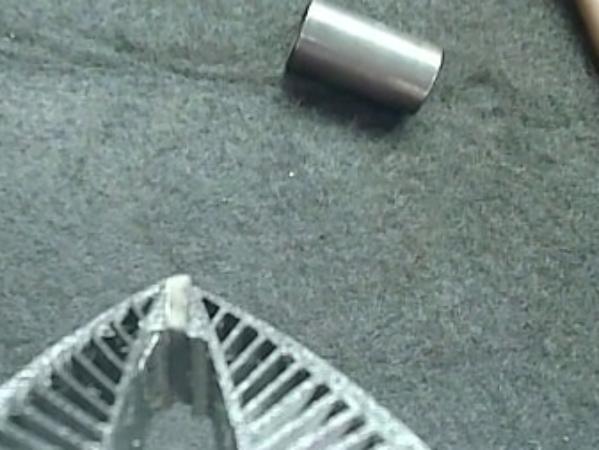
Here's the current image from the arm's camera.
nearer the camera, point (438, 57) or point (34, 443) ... point (34, 443)
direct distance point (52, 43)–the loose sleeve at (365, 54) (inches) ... 2.8
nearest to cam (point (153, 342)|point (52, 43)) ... point (153, 342)
